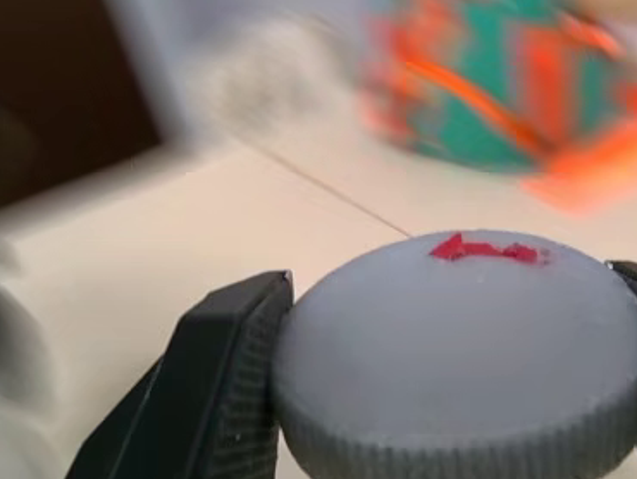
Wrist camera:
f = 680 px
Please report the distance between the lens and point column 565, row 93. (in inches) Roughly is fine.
18

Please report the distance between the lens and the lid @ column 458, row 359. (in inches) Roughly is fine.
3

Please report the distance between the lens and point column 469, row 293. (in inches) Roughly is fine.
4

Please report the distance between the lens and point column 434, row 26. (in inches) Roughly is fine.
22

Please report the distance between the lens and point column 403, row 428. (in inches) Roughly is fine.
3

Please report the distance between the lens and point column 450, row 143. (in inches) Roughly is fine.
22

